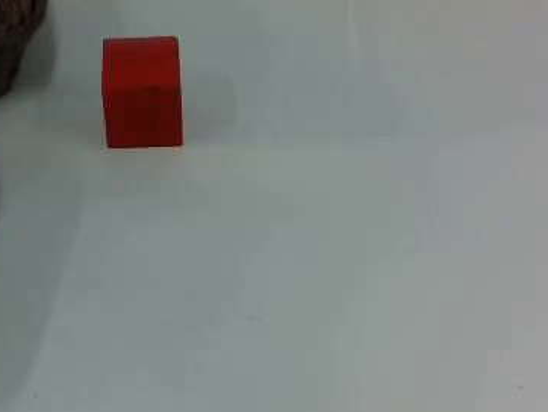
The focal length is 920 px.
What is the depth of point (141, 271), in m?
0.52
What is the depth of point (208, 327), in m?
0.50
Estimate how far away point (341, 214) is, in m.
0.55
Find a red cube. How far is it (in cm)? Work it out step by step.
Pixel: (143, 93)
Endpoints: (142, 37), (142, 147)
Apparent size = 147 − 37 = 110 px
Physical size ≈ 6.8 cm
Depth = focal length × physical size ÷ apparent size = 920 × 6.8 ÷ 110 = 56.9 cm
